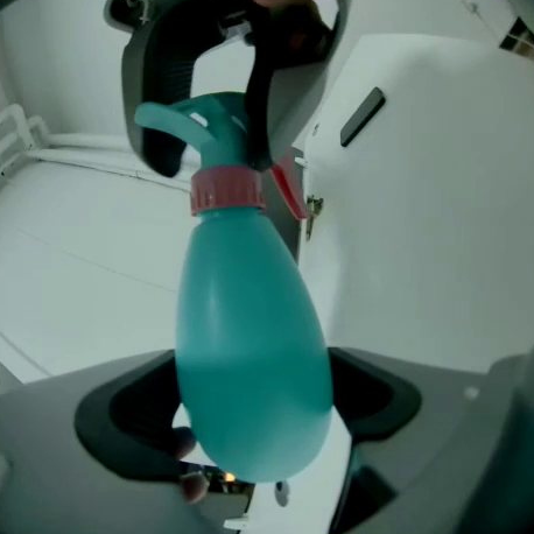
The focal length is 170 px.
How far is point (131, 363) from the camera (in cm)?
6.3
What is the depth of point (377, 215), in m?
0.24
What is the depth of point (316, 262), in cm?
39.4
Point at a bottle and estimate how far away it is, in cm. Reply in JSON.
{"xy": [251, 351], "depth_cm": 6.0}
